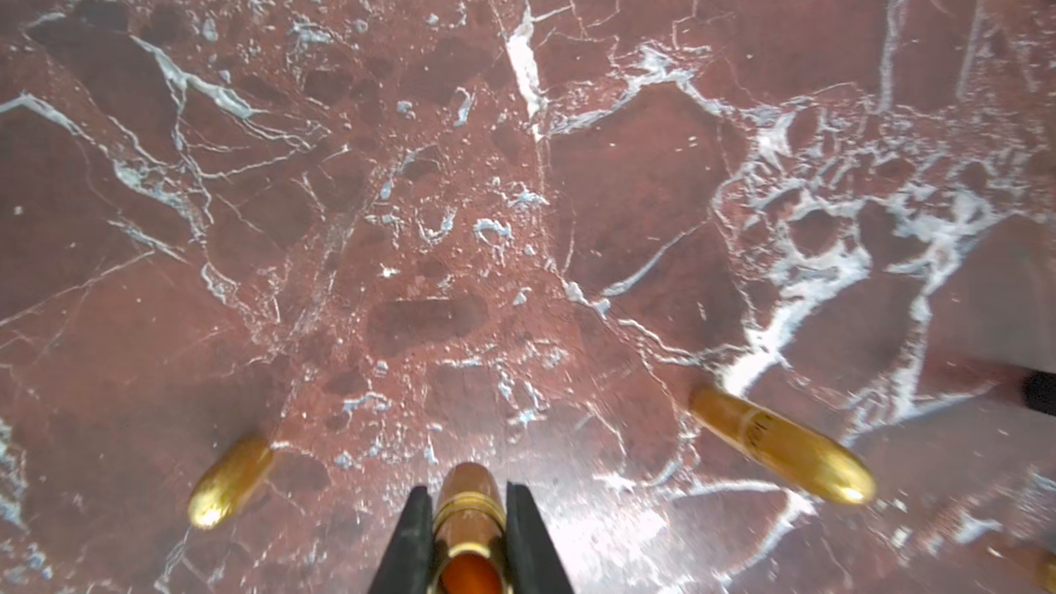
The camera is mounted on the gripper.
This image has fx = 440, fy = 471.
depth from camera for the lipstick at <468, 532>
7.7 centimeters.
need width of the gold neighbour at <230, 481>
1.8 centimeters.
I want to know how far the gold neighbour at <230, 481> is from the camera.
15.7 centimeters.
